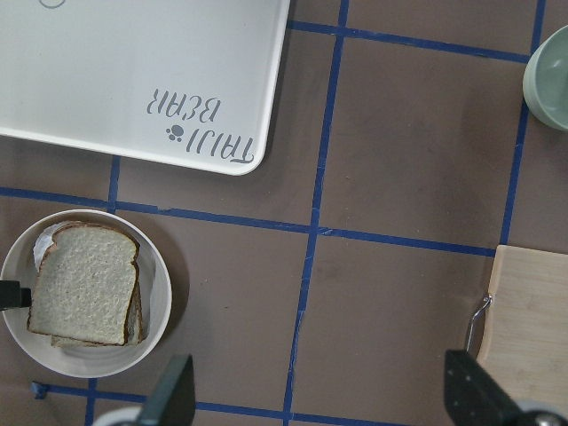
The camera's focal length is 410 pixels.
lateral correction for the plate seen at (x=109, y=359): left
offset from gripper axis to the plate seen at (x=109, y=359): left 22.5 cm; down 15.6 cm
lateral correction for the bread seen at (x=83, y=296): left
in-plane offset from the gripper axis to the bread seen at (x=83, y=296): left 24.1 cm; down 7.0 cm
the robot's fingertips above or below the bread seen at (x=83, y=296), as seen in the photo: below
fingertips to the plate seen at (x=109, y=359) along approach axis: 32.0 cm
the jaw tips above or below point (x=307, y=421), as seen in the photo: above
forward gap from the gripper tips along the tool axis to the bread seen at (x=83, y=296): 29.9 cm
